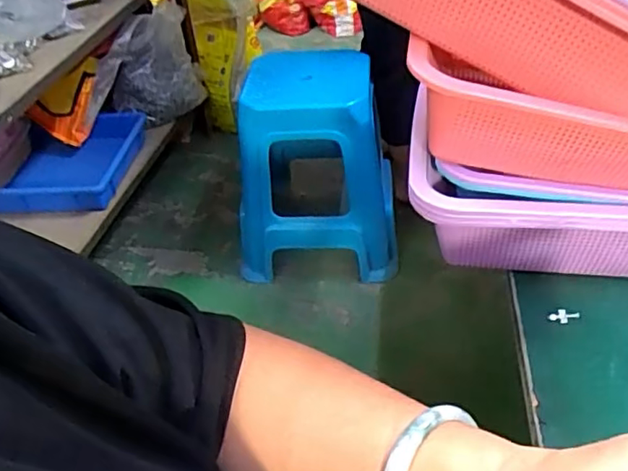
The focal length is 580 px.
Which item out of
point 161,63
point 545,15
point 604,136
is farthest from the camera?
point 161,63

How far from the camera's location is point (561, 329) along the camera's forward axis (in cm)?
42.0

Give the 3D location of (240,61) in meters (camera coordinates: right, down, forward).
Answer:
(-0.229, -0.543, 1.808)

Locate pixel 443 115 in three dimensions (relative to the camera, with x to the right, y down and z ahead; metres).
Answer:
(0.089, -0.083, 0.395)

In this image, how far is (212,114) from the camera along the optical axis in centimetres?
188.7

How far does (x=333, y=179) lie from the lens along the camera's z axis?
5.739 ft

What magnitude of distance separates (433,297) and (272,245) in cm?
41.4

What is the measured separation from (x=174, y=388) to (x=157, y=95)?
144.8 cm

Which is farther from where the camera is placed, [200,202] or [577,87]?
[200,202]

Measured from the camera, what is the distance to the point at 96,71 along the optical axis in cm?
148.1

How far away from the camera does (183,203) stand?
1.677 meters

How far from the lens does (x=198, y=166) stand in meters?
1.873

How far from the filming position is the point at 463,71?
15.15 inches

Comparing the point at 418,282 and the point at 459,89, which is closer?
the point at 459,89

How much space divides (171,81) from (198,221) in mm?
389

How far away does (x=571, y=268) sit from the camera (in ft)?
1.474

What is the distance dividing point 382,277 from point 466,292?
8.06 inches

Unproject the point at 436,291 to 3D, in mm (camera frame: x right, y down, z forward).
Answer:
(298, 137, 1398)

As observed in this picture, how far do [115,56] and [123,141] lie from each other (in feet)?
0.774

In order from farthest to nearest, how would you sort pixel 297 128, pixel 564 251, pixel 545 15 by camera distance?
pixel 297 128
pixel 564 251
pixel 545 15

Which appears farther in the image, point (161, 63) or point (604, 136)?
point (161, 63)

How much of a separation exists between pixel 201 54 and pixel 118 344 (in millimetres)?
1737

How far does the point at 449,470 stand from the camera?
0.771 ft
